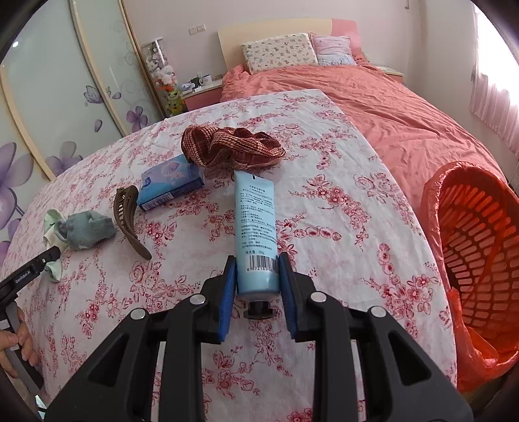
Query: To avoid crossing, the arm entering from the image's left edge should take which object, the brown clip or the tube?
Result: the brown clip
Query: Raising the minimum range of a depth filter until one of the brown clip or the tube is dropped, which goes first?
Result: the tube
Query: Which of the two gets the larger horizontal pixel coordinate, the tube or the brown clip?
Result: the tube
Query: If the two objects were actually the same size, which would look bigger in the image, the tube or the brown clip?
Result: the tube
